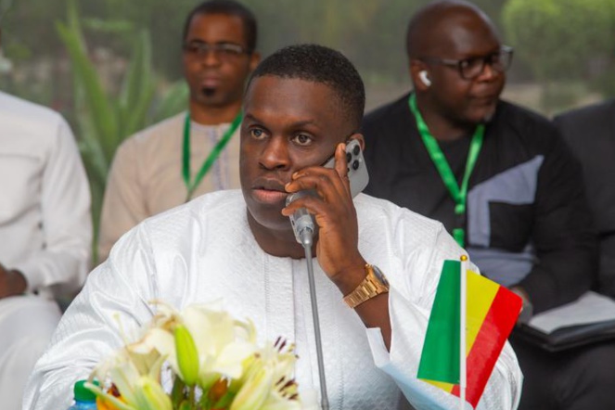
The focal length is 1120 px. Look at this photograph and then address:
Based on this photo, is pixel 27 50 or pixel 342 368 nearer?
pixel 342 368

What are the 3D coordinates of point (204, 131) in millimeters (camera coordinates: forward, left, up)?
(5021, 463, 332)

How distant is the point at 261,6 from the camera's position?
5.90 m

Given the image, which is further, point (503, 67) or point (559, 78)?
point (559, 78)

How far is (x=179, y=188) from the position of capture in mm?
4911

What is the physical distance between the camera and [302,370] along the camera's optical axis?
8.92 feet

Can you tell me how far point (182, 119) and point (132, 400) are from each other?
350cm

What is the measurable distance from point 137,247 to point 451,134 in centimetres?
213

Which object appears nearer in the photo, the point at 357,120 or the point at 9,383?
the point at 357,120

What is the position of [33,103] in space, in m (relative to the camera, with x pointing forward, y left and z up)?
(5.30, 1.30, 0.48)

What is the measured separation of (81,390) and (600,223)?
10.8ft

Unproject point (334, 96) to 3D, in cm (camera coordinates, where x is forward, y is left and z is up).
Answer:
(278, -7, 27)

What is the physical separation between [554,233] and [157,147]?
5.85 feet

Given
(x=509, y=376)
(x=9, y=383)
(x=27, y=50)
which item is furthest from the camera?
(x=27, y=50)

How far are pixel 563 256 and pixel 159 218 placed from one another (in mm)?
2126

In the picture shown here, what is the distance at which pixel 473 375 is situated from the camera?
7.32 ft

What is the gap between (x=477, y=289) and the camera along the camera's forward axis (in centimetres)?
217

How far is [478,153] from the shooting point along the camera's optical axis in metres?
4.56

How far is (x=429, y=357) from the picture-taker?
7.18 feet

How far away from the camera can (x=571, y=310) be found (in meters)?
4.32

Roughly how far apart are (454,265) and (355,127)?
0.81 m

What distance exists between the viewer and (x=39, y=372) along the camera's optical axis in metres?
2.59

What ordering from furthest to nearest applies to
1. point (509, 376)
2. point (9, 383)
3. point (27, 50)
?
1. point (27, 50)
2. point (9, 383)
3. point (509, 376)
